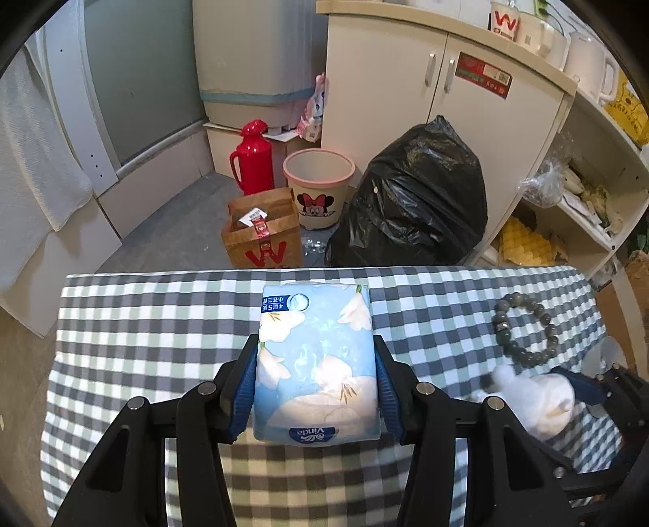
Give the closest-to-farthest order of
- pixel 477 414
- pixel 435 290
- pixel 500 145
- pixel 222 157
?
pixel 477 414 < pixel 435 290 < pixel 500 145 < pixel 222 157

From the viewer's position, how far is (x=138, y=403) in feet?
0.205

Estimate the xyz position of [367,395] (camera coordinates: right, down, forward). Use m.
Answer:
(0.021, 0.048, 0.093)

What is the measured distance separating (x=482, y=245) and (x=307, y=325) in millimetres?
877

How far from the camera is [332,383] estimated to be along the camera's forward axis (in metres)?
0.095

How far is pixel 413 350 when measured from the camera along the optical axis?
0.148m

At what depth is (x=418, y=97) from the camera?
522 mm

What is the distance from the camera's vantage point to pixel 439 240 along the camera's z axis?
616 mm

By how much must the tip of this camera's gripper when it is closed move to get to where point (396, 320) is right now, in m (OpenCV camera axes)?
(0.055, -0.007, 0.029)

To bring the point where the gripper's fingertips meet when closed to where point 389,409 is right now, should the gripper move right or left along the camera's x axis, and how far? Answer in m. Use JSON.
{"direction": "right", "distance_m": 0.028}

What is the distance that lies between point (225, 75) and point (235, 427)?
102.9 cm

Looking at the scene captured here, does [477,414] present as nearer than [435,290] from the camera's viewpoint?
Yes

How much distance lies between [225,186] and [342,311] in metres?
1.141

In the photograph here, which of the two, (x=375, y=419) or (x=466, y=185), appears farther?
(x=466, y=185)

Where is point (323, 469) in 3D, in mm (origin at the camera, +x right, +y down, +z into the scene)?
(4, 102, 105)

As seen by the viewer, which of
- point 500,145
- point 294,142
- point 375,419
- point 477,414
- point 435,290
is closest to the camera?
point 477,414

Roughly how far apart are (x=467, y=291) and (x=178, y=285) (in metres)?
0.218

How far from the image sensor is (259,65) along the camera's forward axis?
1.888 ft

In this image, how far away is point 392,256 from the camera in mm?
665

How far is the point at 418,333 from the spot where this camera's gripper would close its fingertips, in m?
0.073

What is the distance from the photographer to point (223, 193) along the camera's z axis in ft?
3.406

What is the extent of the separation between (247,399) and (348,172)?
821 millimetres

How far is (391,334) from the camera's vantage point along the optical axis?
0.507ft

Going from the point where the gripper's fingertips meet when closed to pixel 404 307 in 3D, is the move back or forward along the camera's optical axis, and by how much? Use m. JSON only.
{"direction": "forward", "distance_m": 0.035}

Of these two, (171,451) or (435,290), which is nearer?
(171,451)

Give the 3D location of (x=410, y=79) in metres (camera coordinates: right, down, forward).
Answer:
(0.264, -0.550, 0.492)

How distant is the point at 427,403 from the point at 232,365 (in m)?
0.075
